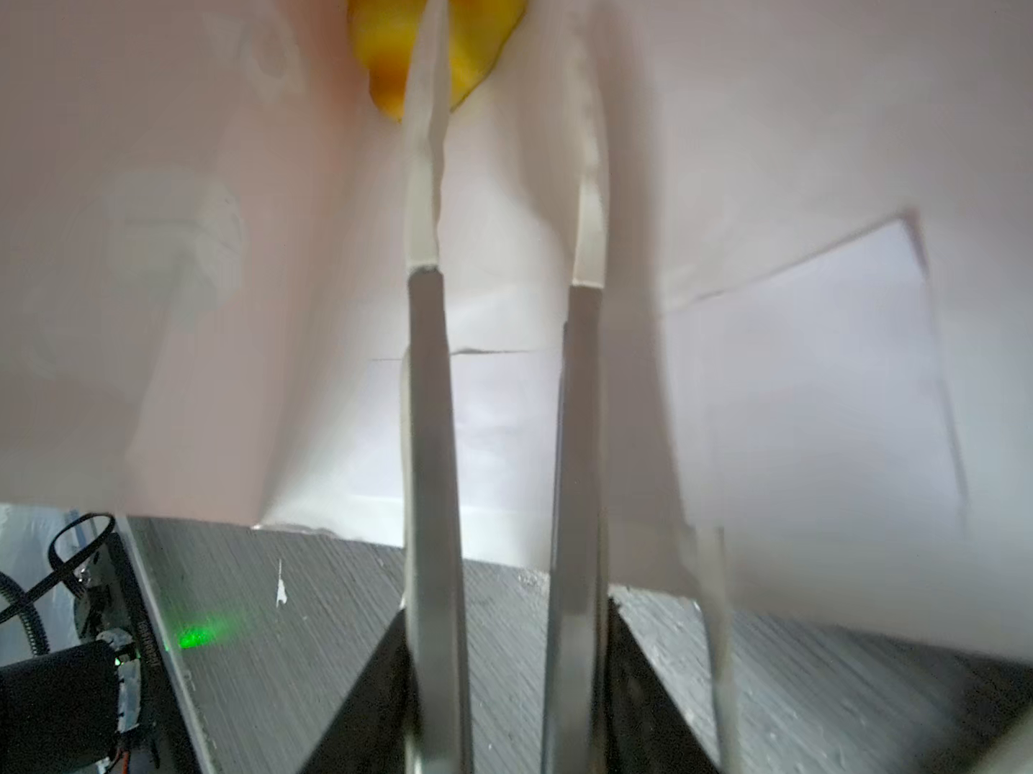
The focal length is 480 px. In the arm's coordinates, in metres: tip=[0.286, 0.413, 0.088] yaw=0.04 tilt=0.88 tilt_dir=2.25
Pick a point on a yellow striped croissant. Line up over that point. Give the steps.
Yellow striped croissant: pixel (386, 8)
Spot straight below the gripper: (503, 632)
Offset right in the picture ≈ -0.037 m
Offset up in the picture ≈ 0.152 m
Picture right, in the arm's axes = (cos(yaw), sin(yaw)) = (cos(0.04), sin(0.04)) = (0.999, 0.040)
Picture up, in the arm's axes = (-sin(yaw), cos(yaw)) = (-0.040, 0.999)
Move = offset right × picture right + offset up × picture up = -0.037 × (0.999, 0.040) + 0.152 × (-0.040, 0.999) = (-0.043, 0.150) m
New position = tip + move = (0.286, 0.413) + (-0.043, 0.150) = (0.243, 0.563) m
Length of the move = √((-0.043)² + 0.150²) = 0.156 m
Lined up to begin with (within 0.02 m)? 0.156 ≥ 0.02, so no
